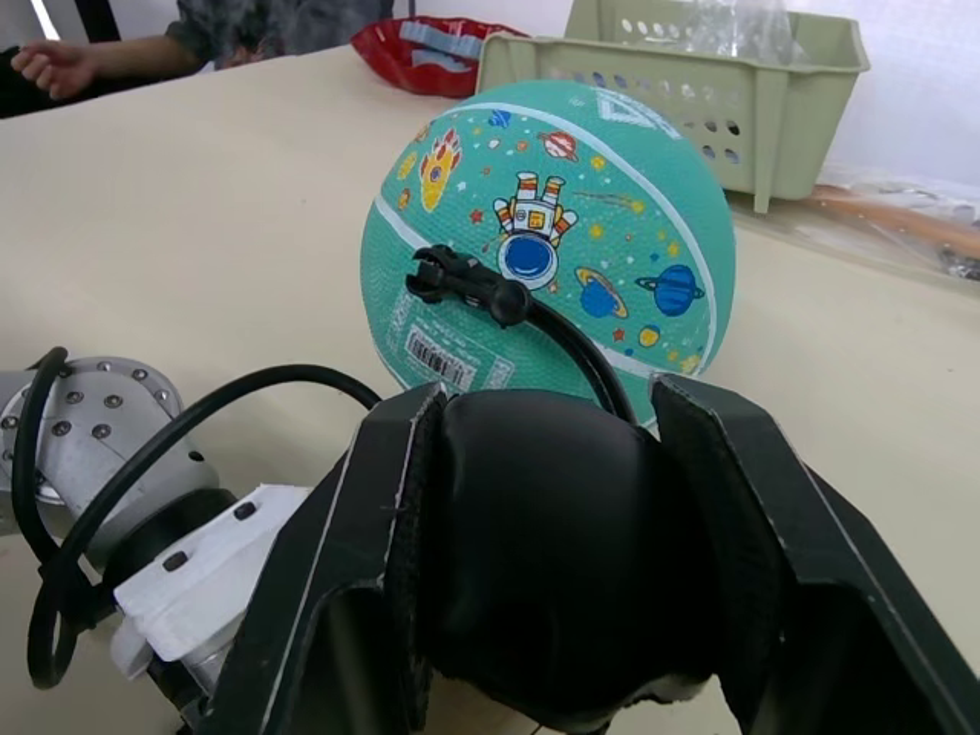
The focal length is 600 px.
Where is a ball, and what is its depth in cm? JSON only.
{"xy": [559, 182], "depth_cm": 21.8}
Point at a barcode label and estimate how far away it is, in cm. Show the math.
Position in the image: (454, 371)
Edge pixels: (409, 337), (471, 382)
Size in the image = √((471 − 409)² + (382 − 337)²) = 77 px
Physical size ≈ 3.1 cm
Depth = focal length × physical size / size in the image = 600 × 3.1 / 77 = 24.2 cm
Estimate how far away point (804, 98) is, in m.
0.43
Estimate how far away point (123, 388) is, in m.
0.21
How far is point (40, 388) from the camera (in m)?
0.20
